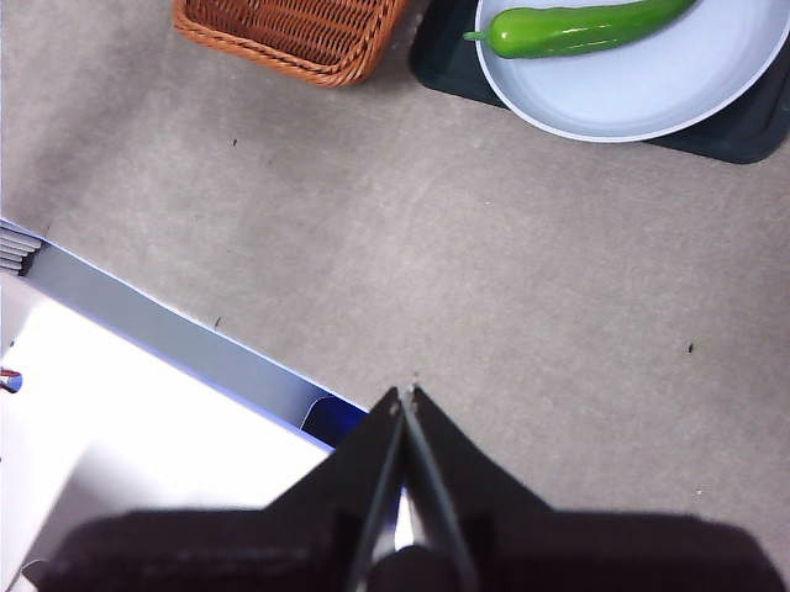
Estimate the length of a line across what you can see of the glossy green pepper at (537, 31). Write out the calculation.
Actual size ≈ 13.6 cm
Endpoints: (464, 36), (667, 24)
Apparent size = √((667 - 464)² + (36 - 24)²) = 203 px
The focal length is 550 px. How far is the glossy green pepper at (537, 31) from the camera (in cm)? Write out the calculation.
Depth = focal length × actual size / apparent size = 550 × 13.6 / 203 = 36.8 cm
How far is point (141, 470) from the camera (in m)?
0.449
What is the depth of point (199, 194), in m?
0.487
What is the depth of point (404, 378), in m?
0.398
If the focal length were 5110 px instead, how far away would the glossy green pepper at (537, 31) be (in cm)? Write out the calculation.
Depth = focal length × actual size / apparent size = 5110 × 13.6 / 203 = 342.3 cm
